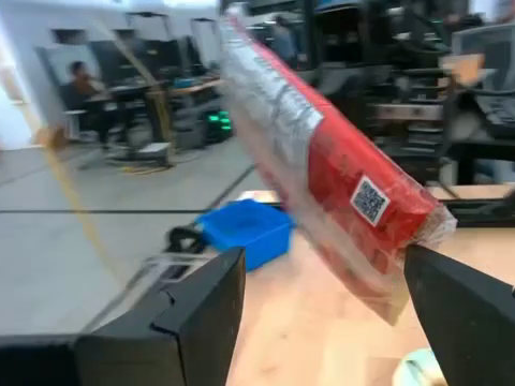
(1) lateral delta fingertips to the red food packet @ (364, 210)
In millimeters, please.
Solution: Estimate: 15 mm right.
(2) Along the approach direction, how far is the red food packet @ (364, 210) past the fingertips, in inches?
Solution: Something like 0.6 in.
